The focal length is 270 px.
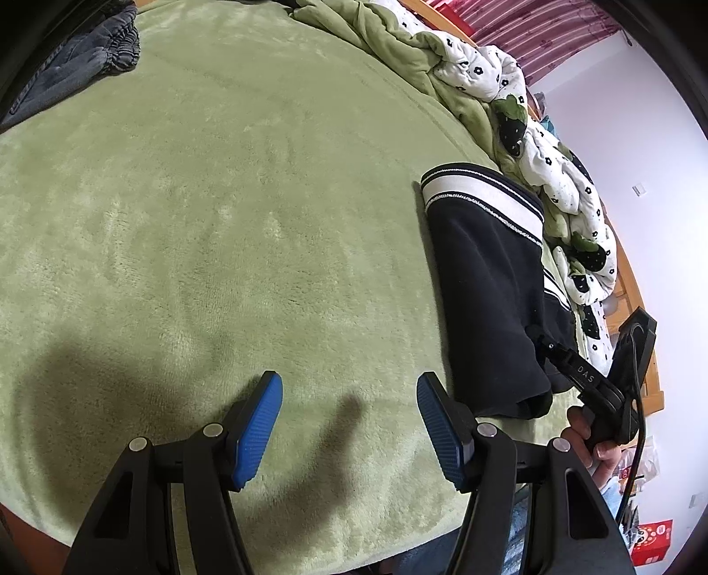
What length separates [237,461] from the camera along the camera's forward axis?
65 millimetres

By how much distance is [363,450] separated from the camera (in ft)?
0.459

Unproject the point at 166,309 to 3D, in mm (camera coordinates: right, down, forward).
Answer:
(-84, 1, 105)

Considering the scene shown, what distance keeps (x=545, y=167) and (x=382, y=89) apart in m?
0.553

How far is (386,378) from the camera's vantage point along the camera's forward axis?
165 millimetres

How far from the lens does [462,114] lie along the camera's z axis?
22.63 inches

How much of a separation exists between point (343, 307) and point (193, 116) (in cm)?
18.6

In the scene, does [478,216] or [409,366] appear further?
[478,216]

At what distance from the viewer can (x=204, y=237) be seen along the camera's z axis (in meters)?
0.127

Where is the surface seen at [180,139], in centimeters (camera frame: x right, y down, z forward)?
(-11.5, -11.4, 13.4)

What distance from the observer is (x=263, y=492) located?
102 mm

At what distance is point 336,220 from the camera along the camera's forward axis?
7.41 inches

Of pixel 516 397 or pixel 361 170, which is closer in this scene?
pixel 516 397

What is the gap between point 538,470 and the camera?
5.8cm

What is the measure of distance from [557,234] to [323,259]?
966 mm

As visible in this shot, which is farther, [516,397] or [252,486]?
[516,397]

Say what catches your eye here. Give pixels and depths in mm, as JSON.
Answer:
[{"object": "green blanket", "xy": [221, 221], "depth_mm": 136}]

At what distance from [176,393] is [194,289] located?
5.0 centimetres
